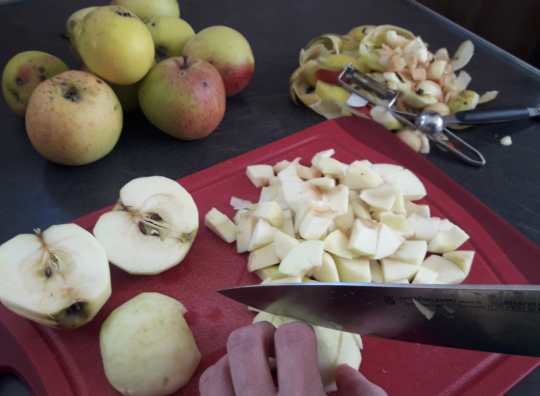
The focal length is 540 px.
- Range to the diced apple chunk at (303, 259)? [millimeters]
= 352
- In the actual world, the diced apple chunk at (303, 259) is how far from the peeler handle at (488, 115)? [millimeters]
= 267
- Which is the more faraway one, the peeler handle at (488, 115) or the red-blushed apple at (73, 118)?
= peeler handle
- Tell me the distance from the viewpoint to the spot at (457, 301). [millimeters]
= 285
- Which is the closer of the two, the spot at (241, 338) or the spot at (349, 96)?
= spot at (241, 338)
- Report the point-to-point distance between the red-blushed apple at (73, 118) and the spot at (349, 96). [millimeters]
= 258
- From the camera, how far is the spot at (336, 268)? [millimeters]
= 369
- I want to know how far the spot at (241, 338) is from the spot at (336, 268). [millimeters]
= 112
